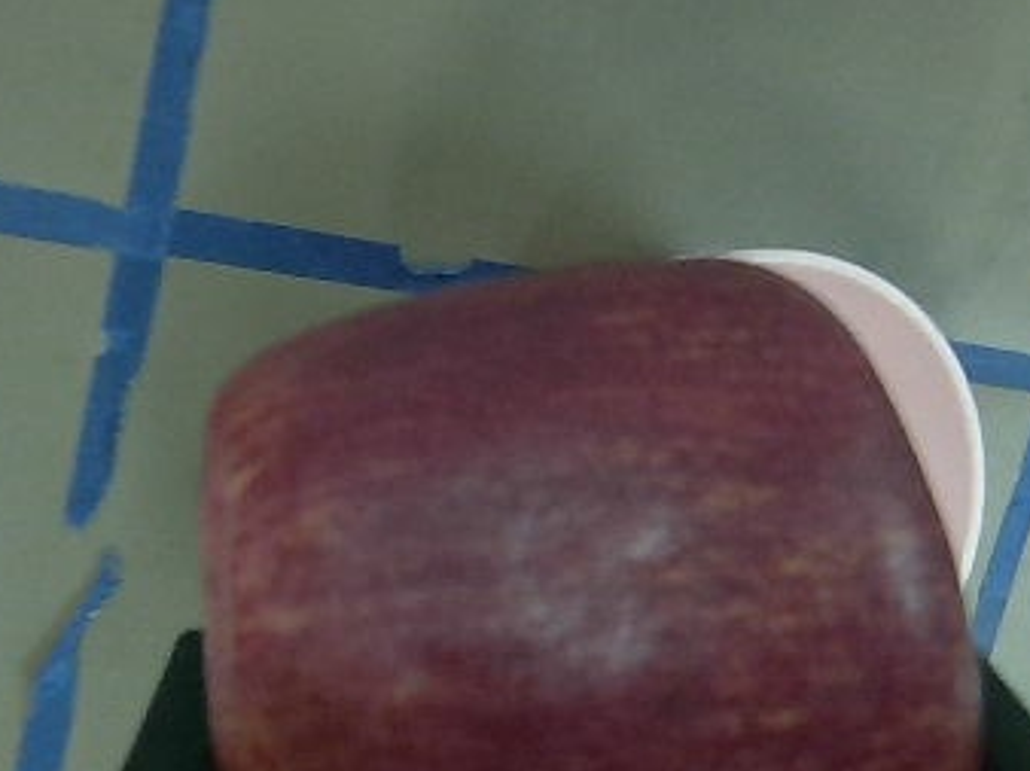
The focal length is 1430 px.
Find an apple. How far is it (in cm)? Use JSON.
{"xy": [595, 662], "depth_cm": 10.6}
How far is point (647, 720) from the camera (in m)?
0.11
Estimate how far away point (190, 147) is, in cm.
28.5
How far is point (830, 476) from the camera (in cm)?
11.6
